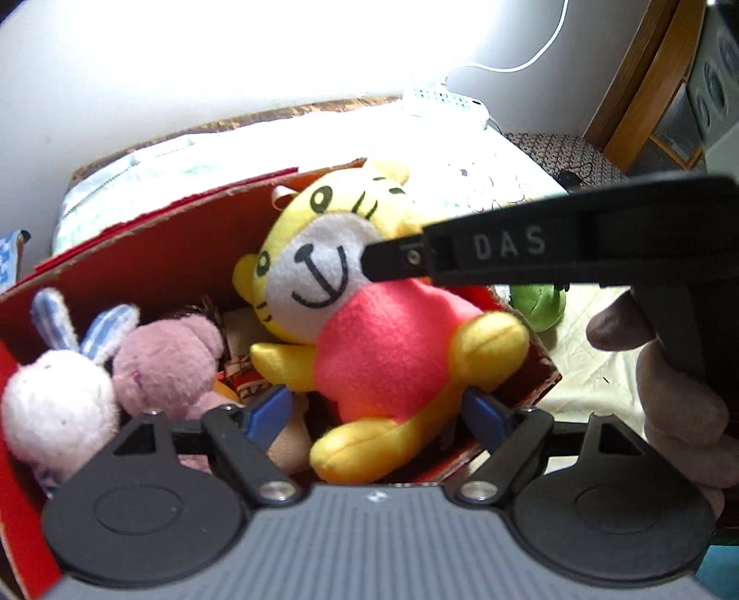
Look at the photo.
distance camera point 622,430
Its depth is about 0.073 meters.
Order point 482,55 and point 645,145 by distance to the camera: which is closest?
Point 482,55 is nearer the lens.
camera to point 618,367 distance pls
I'd estimate 0.336 meters.
